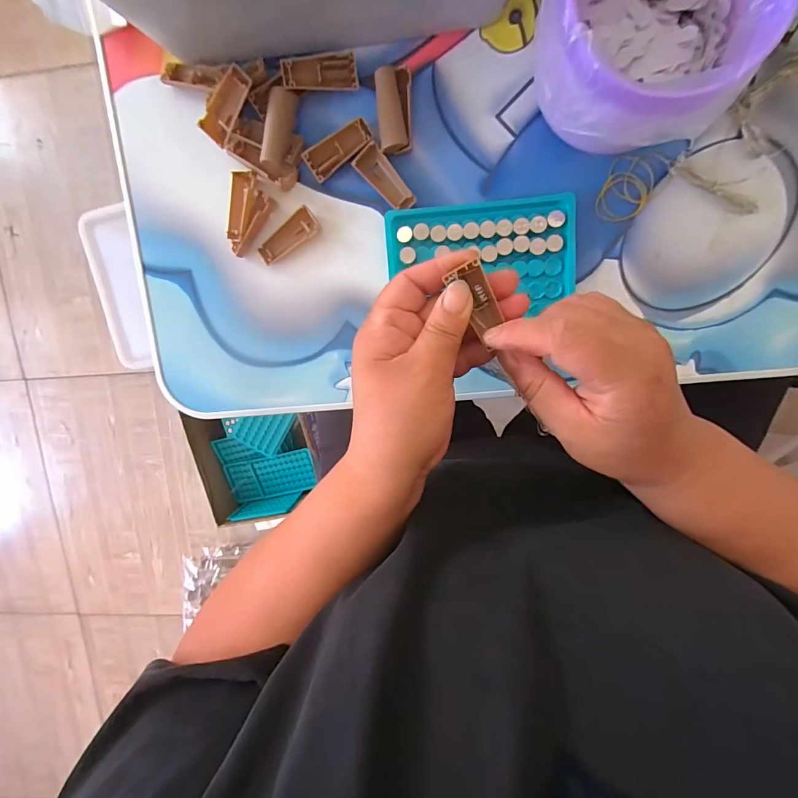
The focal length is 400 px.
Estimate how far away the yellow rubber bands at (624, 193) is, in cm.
28.0
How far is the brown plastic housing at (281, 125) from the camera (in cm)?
28.2
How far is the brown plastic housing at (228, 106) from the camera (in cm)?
27.9
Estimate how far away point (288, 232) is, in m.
0.30
